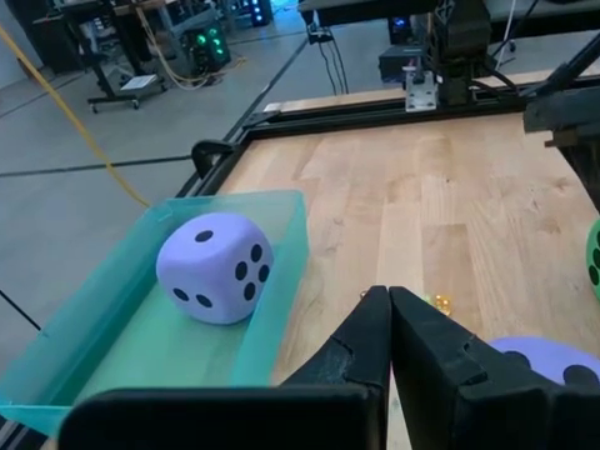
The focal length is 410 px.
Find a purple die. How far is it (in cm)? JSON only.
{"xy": [216, 255], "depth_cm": 34.0}
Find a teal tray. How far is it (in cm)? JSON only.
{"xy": [119, 341], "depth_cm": 38.5}
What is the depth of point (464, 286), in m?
0.37
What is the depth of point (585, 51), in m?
0.58
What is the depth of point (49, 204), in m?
2.53
